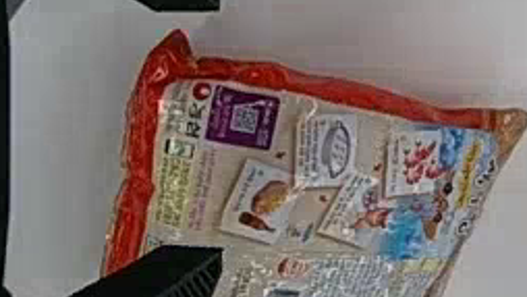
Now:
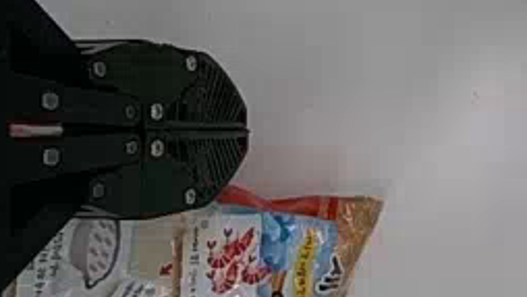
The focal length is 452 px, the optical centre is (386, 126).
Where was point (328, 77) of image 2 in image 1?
[504, 35]
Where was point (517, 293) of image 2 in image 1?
out of view
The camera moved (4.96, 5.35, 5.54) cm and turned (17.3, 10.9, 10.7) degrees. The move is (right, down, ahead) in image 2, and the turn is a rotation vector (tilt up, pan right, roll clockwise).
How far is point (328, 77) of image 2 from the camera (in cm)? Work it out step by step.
Match in image 1: (504, 35)
Lens distortion: small
With the camera's turn undone = (504, 35) rotated by (-17.3, -10.9, -10.7) degrees = (409, 162)
Parallax in y = 162 - 77 = 85 px
Pixels from centre = 162 - 126 = 36 px
Depth = (focal length · move down - pixels from centre · move ahead) / parallax = (452 · 5.35 - 36 · 5.54) / 85 = (2418.2 - 199.44) / 85 = 2218.76 / 85 = 26.1 cm
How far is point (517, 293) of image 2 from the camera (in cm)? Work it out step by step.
Match in image 1: out of view, so can't triangulate
Estimated depth ≈ 34.0 cm
